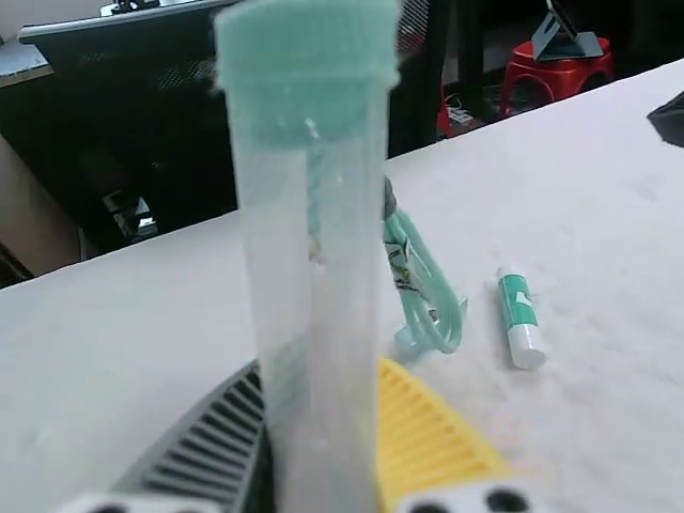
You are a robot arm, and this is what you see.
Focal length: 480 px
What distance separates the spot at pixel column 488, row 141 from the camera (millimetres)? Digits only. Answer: 561
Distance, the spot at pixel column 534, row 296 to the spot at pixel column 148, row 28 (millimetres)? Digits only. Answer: 433
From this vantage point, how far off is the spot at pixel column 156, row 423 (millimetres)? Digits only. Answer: 334
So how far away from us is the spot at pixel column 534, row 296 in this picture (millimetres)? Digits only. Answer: 364
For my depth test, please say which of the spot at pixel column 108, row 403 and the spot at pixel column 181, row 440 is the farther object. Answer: spot at pixel column 108, row 403
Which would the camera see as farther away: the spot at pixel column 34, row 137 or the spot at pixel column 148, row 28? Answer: spot at pixel column 34, row 137
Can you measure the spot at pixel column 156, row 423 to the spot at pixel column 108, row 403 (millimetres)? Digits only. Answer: 49
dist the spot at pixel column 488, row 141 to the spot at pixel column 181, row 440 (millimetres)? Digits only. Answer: 515
